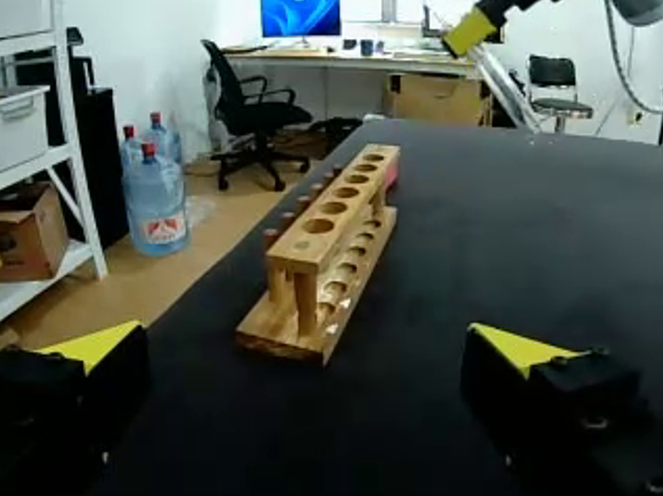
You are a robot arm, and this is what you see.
Of pixel (641, 38) and the rack at (330, 246), the one in front from the camera's view is the rack at (330, 246).
The z-distance from the camera to pixel (338, 80) is 2.83 m.
Comparing pixel (536, 30) and pixel (459, 90), the smaller distance from the camera belongs to pixel (459, 90).
Of the pair pixel (53, 151) and pixel (586, 48), the one farther out is pixel (586, 48).
